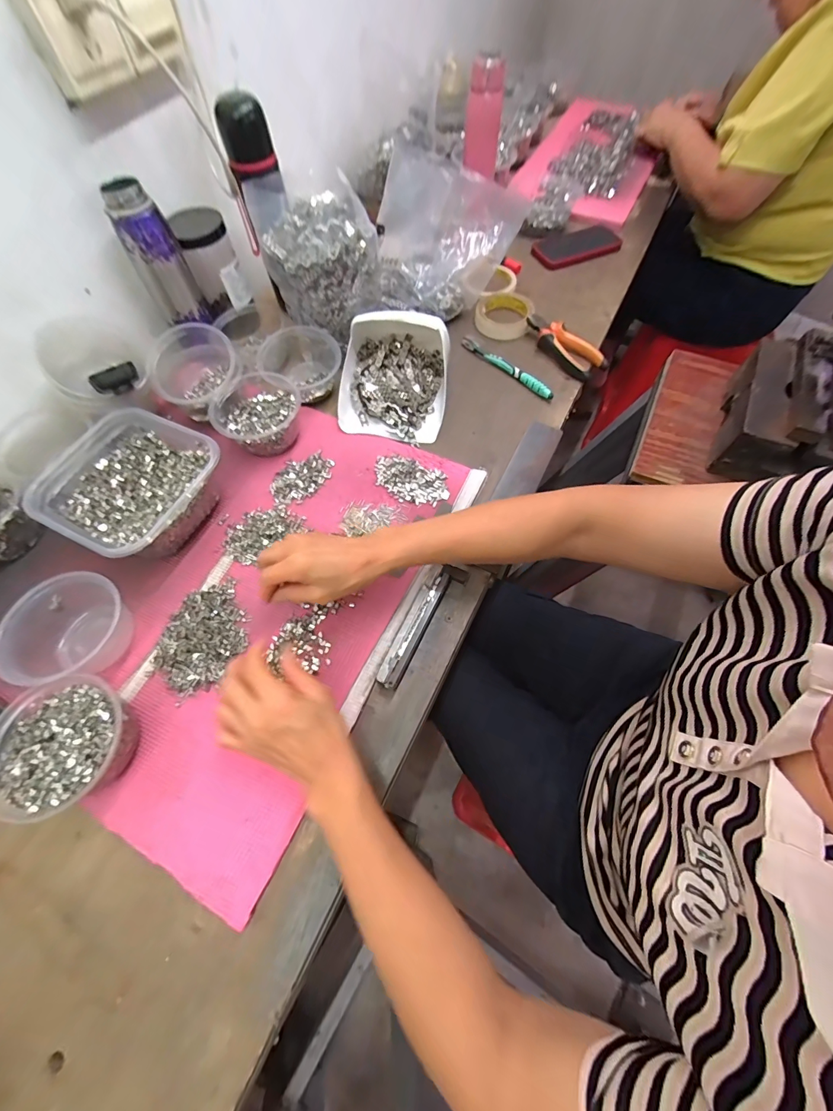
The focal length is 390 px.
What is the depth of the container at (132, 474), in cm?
47.9
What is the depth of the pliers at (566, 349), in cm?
62.9
